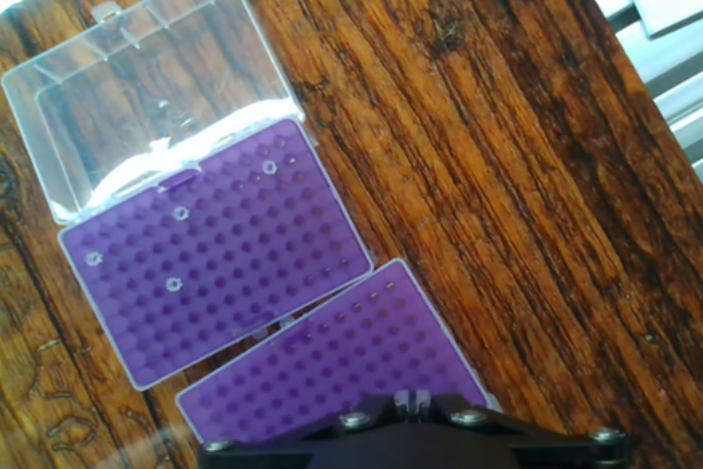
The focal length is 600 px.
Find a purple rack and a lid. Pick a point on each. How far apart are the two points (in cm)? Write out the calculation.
Purple rack: pixel (220, 249), depth ≈ 27.4 cm
Lid: pixel (154, 89), depth ≈ 31.8 cm
Offset in the image plane ≈ 9.6 cm
Depth offset = 31.8 - 27.4 = 4.4 cm
Distance = sqrt(offset in the image plane^2 + depth offset^2) = sqrt(9.6^2 + 4.4^2) = 10.6 cm
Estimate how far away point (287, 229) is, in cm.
27.5
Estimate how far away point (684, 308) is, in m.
0.319
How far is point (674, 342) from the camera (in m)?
0.319
